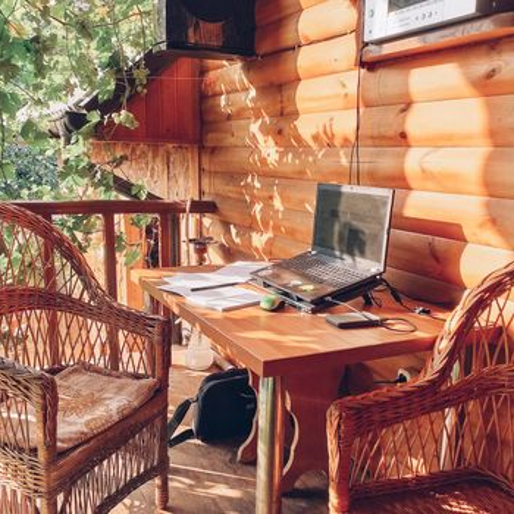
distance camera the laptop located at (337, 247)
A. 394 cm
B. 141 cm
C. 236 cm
C.
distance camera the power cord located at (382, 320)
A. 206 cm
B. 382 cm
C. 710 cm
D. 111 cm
A.
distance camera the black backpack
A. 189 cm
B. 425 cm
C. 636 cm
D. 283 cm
D.
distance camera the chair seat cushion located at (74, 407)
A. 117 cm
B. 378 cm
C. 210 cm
C.
